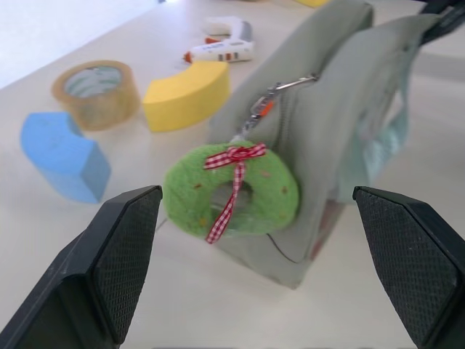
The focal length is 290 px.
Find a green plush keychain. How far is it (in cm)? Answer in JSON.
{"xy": [240, 161], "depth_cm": 14.0}
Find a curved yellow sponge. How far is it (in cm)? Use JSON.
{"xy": [178, 101], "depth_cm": 34.5}
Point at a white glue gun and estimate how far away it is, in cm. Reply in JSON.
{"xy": [235, 49], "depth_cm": 44.8}
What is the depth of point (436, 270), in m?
0.063
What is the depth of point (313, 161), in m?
0.152
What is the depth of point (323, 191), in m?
0.153
